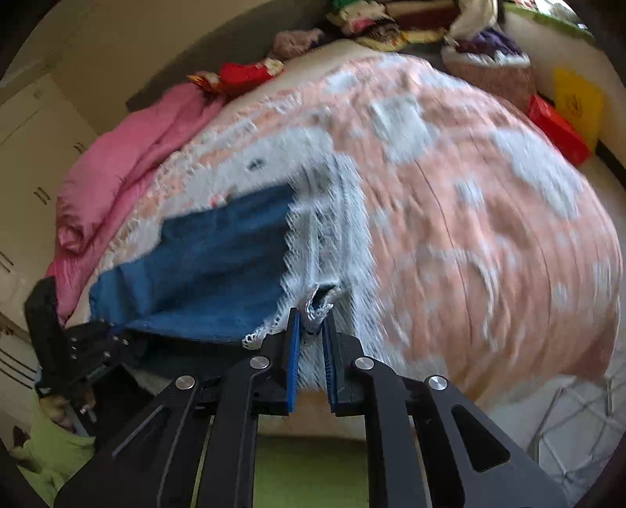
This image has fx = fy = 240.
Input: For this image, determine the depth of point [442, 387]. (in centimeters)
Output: 6.0 cm from the camera.
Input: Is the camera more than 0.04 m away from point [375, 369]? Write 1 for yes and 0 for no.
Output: 1
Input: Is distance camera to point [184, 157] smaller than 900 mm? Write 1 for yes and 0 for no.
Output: 1
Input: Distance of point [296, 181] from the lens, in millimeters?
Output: The depth is 245 mm.
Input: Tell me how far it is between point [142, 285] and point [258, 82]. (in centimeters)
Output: Somewhere around 104.8 cm.
